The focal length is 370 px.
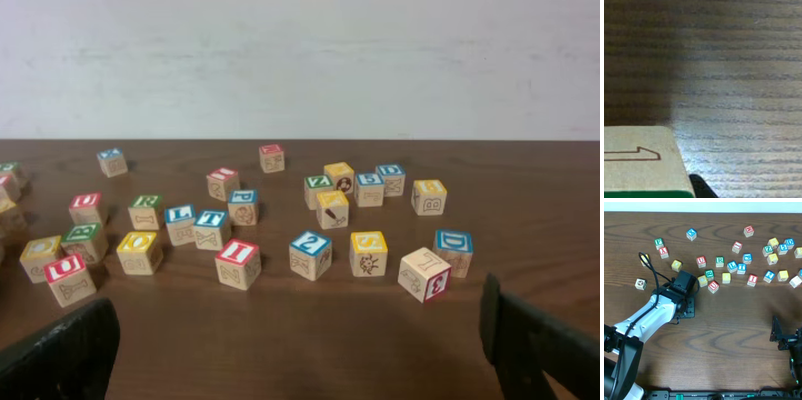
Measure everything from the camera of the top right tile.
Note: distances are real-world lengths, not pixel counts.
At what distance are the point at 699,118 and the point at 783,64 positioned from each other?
30 millimetres

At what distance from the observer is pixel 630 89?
109 millimetres

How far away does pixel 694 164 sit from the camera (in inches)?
4.83

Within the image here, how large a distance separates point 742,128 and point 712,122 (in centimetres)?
1.0

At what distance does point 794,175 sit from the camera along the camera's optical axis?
135 mm

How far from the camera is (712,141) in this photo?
12.2 centimetres

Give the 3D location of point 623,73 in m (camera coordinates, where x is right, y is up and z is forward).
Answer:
(-0.023, 0.007, 0.107)

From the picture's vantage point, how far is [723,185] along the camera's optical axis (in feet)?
0.421

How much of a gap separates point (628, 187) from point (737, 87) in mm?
56

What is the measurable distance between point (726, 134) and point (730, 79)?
1.8 cm

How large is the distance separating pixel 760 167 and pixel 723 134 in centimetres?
1.8

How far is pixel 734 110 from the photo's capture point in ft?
0.396

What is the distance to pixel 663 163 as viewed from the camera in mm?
82

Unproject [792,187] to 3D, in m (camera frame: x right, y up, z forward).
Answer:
(0.028, -0.029, 0.136)

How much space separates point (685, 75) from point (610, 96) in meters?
0.024

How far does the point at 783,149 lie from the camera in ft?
0.426

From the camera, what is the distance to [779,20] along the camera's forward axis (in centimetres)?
11.5

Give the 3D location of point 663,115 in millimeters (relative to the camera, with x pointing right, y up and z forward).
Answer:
(-13, -5, 114)

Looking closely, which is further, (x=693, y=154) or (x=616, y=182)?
(x=693, y=154)
